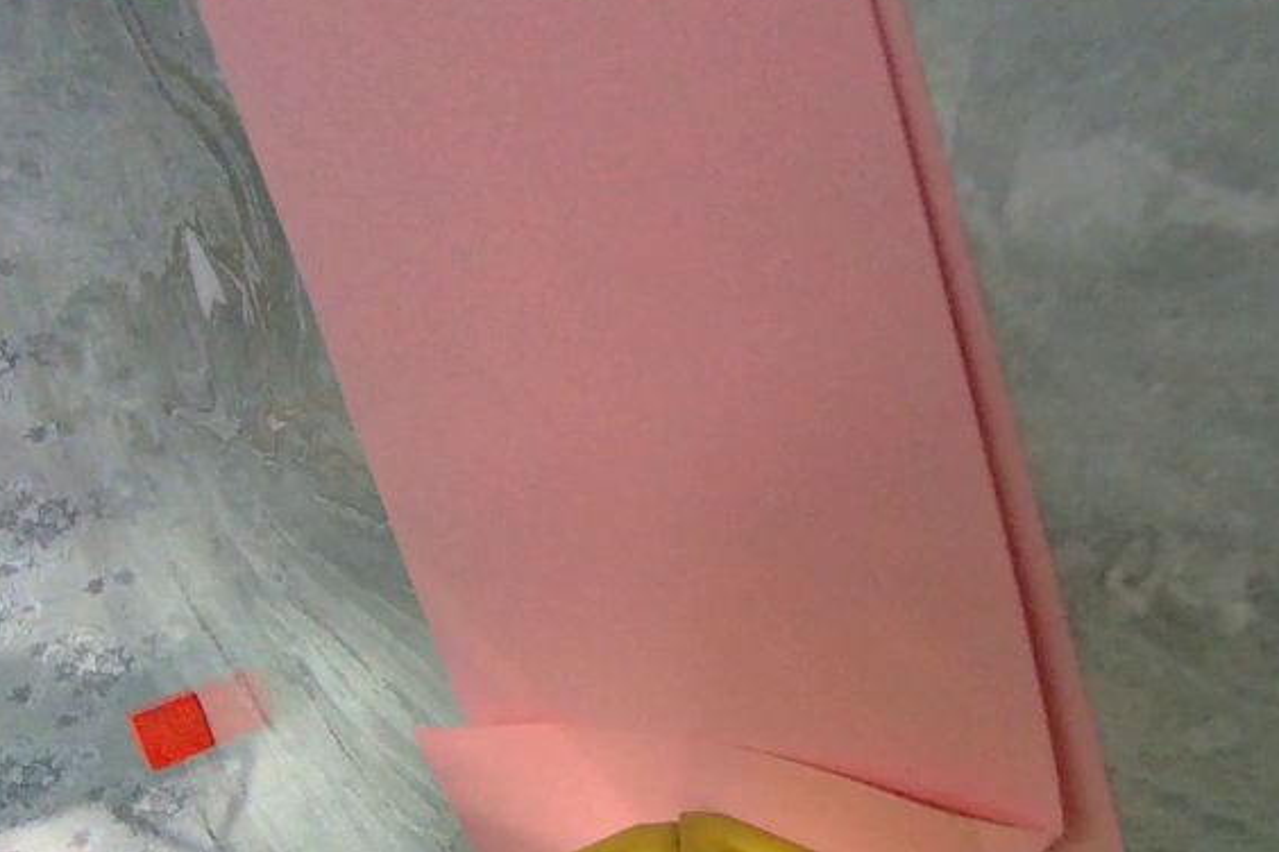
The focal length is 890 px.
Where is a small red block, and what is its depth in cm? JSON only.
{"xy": [173, 730], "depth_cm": 43.5}
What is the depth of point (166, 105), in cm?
16.5
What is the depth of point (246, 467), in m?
0.205
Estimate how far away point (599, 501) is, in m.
0.089
